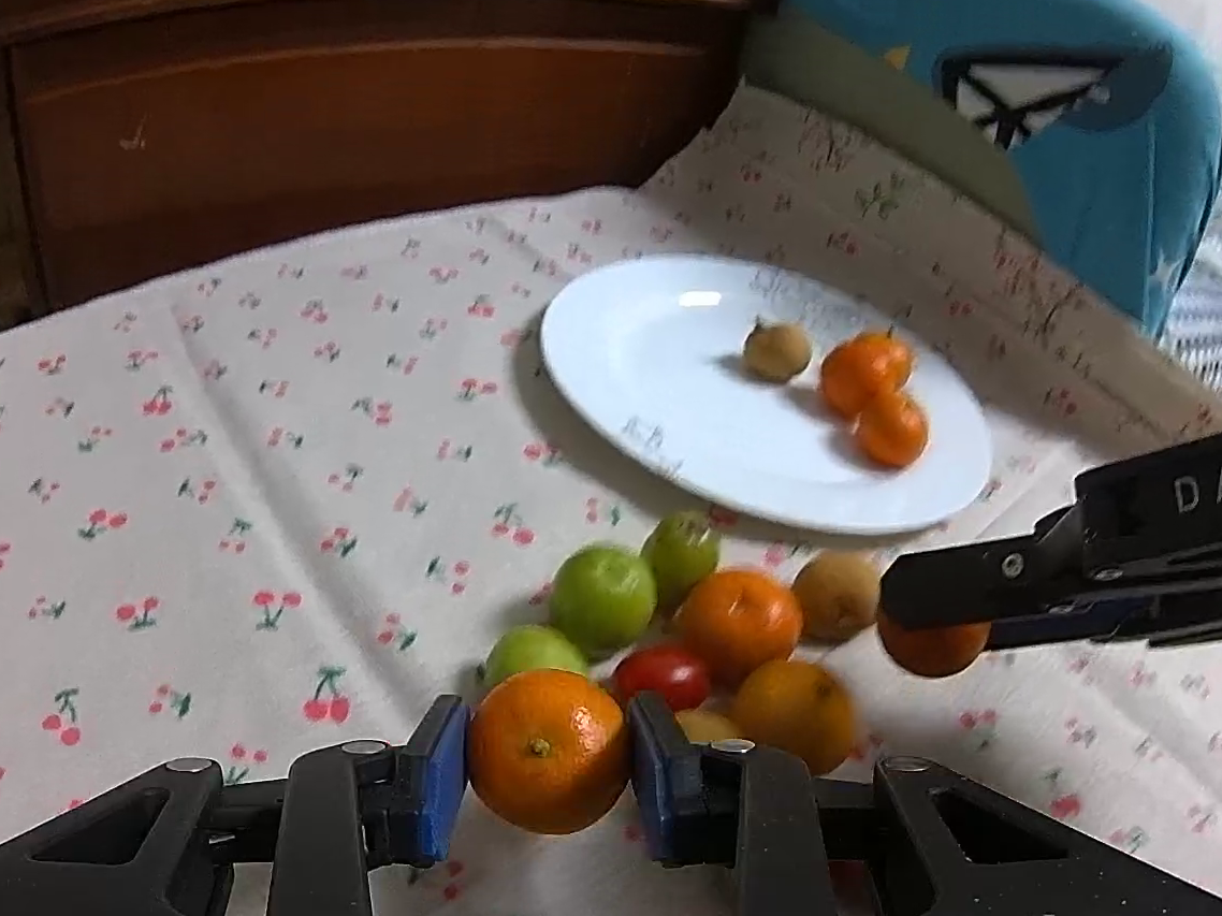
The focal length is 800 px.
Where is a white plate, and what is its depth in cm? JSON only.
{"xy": [639, 342], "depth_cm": 35.1}
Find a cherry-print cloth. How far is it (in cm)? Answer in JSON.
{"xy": [239, 511], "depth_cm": 25.2}
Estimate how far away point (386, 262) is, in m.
0.384
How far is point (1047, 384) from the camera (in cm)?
35.8
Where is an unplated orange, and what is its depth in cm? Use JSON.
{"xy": [550, 744], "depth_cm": 13.5}
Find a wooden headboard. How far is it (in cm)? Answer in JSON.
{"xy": [191, 110], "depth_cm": 34.5}
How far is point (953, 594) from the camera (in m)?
0.163
